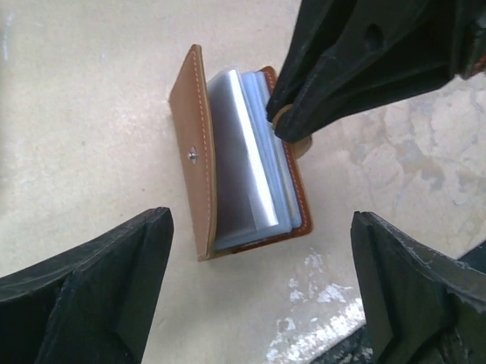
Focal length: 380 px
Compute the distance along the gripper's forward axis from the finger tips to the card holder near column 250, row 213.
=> It's 3 cm.
